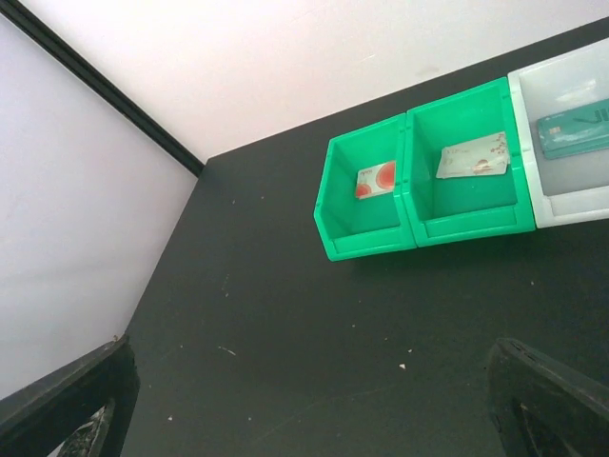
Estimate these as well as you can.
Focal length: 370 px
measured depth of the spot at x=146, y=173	90.9 cm.
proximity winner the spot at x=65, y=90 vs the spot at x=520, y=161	The spot at x=520, y=161.
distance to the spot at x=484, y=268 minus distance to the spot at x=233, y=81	-36.4 cm.
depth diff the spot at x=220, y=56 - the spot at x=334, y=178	18.7 cm.
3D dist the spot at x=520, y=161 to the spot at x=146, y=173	81.3 cm.
